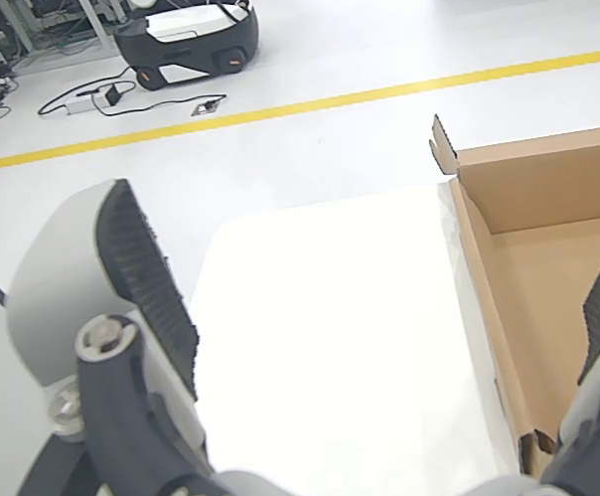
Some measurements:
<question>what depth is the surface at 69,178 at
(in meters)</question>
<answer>2.14 m</answer>
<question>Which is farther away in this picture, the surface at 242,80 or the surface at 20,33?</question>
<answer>The surface at 20,33</answer>
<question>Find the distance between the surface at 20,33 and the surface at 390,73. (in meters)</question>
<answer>2.96 m</answer>
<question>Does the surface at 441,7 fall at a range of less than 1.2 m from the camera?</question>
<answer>No</answer>
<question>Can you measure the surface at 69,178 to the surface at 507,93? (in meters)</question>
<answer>1.86 m</answer>
